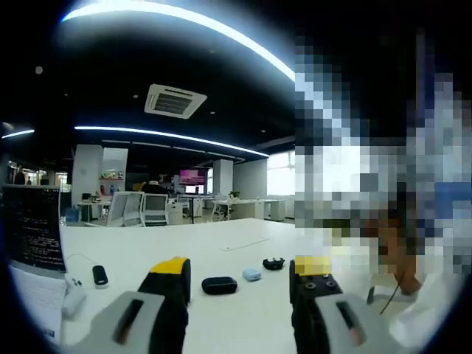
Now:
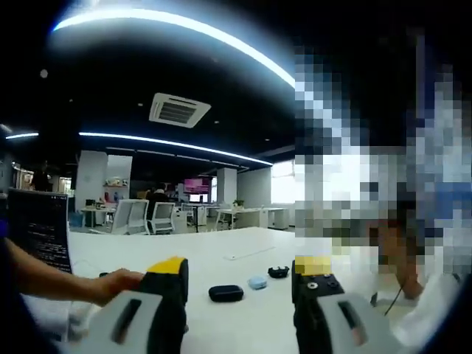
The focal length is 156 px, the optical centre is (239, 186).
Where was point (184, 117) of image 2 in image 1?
[180, 108]
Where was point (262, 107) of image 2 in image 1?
[258, 98]
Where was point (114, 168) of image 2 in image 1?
[110, 161]
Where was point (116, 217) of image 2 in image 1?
[112, 210]
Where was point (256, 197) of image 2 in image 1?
[252, 188]
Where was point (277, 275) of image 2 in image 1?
[272, 267]
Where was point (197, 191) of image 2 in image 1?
[192, 182]
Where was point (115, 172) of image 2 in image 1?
[111, 165]
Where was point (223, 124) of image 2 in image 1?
[220, 115]
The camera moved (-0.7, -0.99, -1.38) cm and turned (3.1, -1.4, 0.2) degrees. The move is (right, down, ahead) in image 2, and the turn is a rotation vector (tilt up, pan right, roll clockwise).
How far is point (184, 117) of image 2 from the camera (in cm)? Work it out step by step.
In image 1: (180, 108)
Lens distortion: too large to triangulate
Depth ≈ 238.6 cm
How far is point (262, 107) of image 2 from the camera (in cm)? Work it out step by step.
In image 1: (258, 98)
Lens distortion: too large to triangulate
Depth ≈ 255.8 cm
